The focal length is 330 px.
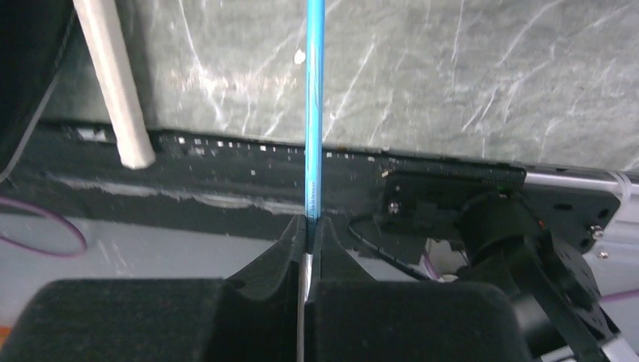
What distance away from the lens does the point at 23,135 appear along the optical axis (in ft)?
0.88

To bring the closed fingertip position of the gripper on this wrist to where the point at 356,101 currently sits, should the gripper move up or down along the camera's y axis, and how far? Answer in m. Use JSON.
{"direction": "up", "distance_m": 0.083}

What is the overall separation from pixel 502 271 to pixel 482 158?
11.8 centimetres

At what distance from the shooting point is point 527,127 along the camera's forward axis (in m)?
0.26

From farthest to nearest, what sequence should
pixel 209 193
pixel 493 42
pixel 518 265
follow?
pixel 209 193 → pixel 493 42 → pixel 518 265

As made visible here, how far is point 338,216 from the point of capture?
0.33 m

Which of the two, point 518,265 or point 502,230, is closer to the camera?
point 518,265

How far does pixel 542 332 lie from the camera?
17.4 cm

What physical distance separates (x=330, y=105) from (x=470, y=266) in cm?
17.2

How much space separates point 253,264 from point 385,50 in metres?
0.21

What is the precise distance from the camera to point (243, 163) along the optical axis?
1.039ft

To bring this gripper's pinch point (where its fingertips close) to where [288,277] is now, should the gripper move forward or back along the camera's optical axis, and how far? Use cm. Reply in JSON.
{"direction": "back", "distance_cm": 7.2}

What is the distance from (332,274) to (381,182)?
0.23m

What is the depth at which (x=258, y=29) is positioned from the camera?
9.85 inches

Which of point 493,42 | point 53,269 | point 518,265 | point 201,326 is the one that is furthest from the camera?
point 53,269

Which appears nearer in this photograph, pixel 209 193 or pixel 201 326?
pixel 201 326

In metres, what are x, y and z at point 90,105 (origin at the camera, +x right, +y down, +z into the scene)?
(-0.222, -0.070, 0.306)

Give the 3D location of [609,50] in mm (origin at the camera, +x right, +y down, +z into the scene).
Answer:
(199, -90, 227)

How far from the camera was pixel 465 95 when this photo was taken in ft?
0.84

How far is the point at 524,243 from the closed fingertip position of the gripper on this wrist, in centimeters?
13.7

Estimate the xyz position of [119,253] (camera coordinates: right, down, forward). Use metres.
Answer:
(-0.262, 0.094, 0.412)

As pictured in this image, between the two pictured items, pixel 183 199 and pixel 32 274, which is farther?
pixel 32 274

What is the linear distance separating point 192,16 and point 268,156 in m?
0.13

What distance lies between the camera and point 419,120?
27.2 cm

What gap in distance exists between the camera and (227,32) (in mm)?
255

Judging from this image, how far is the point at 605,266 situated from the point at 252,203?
0.36 m

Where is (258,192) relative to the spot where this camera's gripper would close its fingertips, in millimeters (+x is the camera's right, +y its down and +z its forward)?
(-62, -5, 184)
